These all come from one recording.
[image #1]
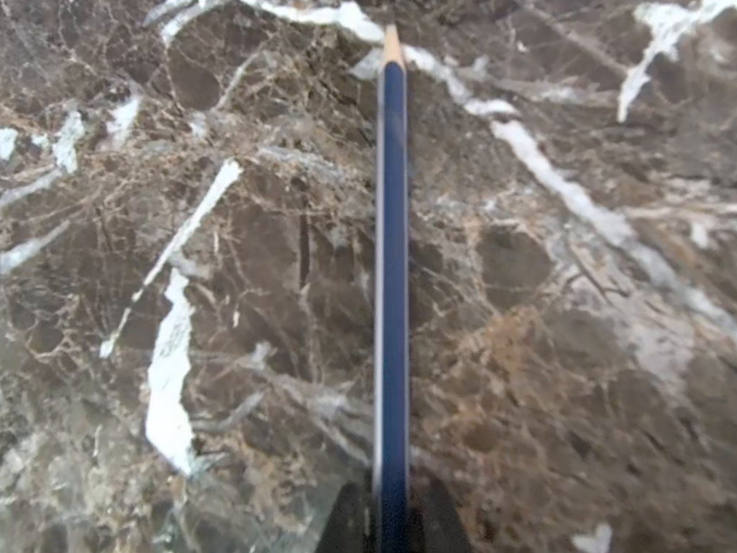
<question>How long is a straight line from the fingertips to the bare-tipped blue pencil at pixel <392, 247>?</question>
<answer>5.0 centimetres.</answer>
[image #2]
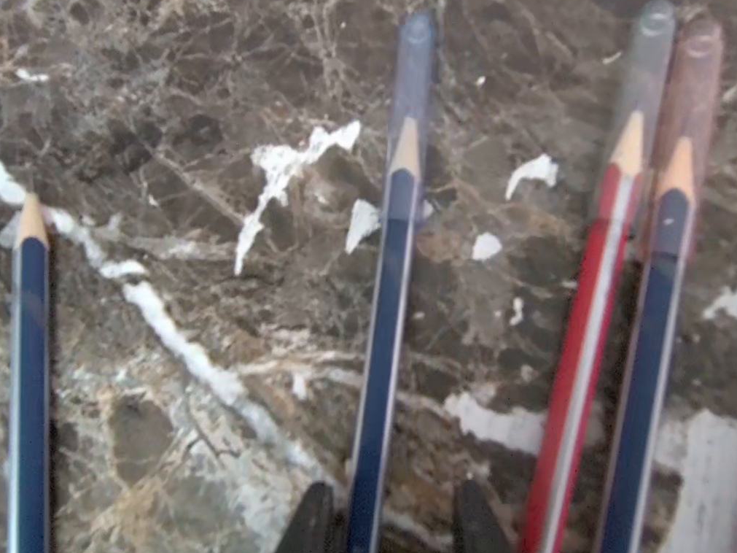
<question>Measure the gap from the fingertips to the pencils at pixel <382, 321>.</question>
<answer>3.4 centimetres.</answer>
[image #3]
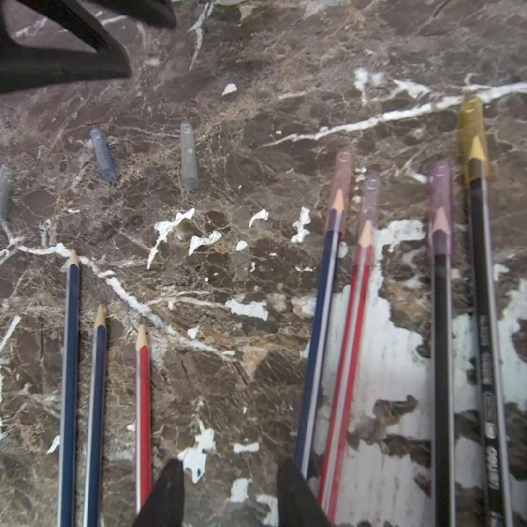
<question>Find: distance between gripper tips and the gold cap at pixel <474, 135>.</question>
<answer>17.9 centimetres.</answer>
